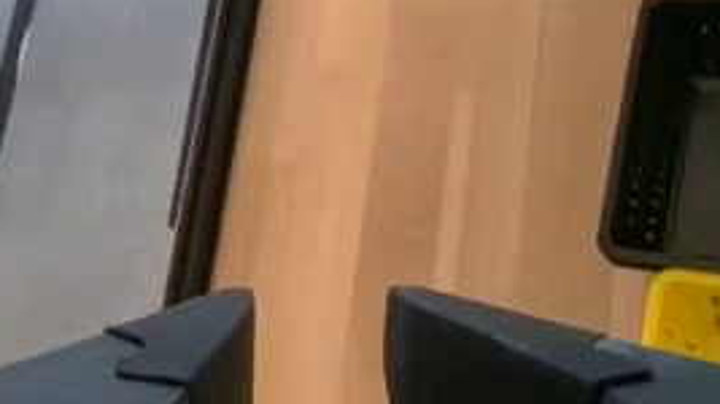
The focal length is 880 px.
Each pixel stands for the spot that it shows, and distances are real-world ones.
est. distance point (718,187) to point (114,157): 144cm
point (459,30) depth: 52cm
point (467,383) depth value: 8cm
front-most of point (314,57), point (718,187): point (718,187)
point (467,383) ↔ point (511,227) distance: 40cm
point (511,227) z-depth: 48cm
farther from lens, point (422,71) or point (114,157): point (114,157)
